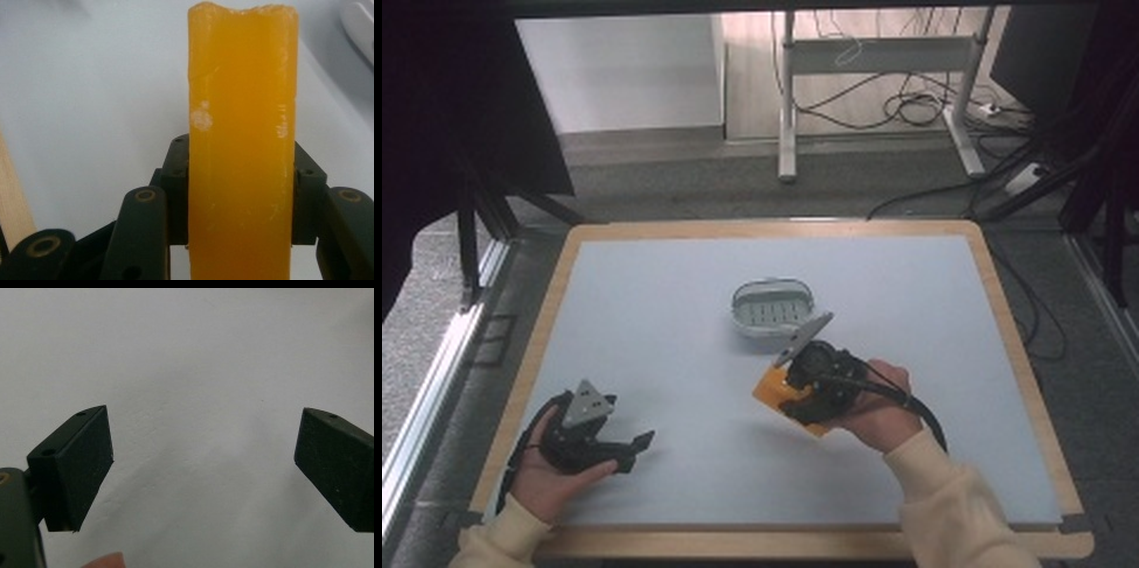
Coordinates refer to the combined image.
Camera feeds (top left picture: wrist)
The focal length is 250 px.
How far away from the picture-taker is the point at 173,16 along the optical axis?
213 mm

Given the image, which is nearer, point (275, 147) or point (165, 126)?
point (275, 147)

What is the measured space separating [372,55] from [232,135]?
0.16 meters

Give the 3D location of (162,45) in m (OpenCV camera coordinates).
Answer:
(-0.019, -0.077, 0.209)

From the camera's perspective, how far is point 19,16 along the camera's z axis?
21.8 centimetres

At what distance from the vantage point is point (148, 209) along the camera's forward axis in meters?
0.07

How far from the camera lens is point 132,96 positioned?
0.20 m

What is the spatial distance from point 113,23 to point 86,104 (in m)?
0.07

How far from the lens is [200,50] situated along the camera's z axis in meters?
0.07

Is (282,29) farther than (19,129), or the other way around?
(19,129)

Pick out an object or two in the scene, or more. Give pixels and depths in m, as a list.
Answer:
- grey table [97,104]: 0.201 m
- orange soap bar [243,146]: 0.071 m

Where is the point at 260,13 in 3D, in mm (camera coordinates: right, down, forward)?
(20, -34, 67)

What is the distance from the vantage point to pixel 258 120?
0.229 feet

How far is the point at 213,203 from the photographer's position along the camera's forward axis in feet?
0.24

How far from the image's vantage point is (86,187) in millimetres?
188

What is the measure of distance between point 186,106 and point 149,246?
0.498 ft

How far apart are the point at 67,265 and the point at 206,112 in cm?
4.9

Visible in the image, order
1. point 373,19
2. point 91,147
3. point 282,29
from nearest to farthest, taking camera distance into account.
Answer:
1. point 282,29
2. point 373,19
3. point 91,147
